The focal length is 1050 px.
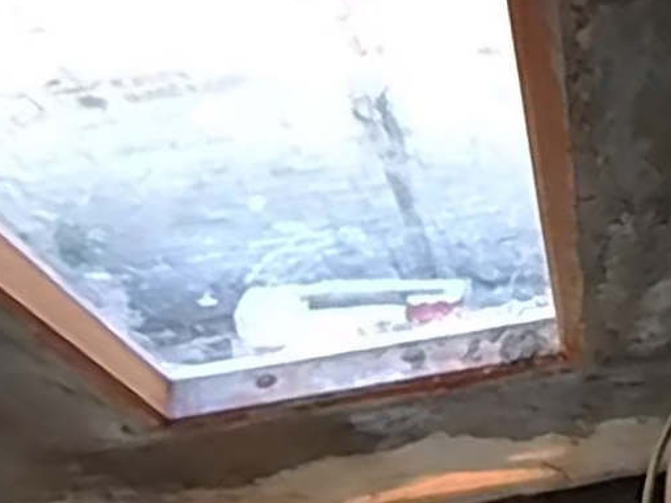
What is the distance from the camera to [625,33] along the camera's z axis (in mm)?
1016

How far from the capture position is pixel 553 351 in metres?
1.785

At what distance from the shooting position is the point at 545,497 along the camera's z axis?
2443 mm

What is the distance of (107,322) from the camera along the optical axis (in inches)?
68.33

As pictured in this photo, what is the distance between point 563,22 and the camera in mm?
1004

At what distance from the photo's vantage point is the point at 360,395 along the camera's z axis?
187.5 centimetres

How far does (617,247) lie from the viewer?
1.422m

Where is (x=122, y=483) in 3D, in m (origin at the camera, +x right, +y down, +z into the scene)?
(-0.385, 0.452, 2.230)

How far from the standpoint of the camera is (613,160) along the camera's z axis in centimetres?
120.9

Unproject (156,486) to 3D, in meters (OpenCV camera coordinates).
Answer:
(-0.330, 0.470, 2.277)

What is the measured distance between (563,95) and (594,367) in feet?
2.808

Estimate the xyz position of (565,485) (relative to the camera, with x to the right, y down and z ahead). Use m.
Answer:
(0.537, 0.551, 2.415)

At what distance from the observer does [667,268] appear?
148.0 cm
